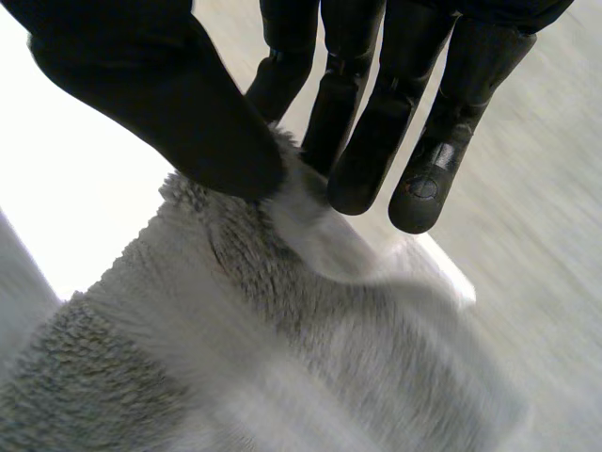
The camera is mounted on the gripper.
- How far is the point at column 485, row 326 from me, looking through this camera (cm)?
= 53.4
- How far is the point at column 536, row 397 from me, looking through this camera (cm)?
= 51.2
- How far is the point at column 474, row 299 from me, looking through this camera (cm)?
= 54.0
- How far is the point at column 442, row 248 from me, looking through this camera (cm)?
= 55.5
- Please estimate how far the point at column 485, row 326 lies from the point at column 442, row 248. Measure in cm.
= 12.7
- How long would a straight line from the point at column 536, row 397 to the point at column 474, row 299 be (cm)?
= 15.4
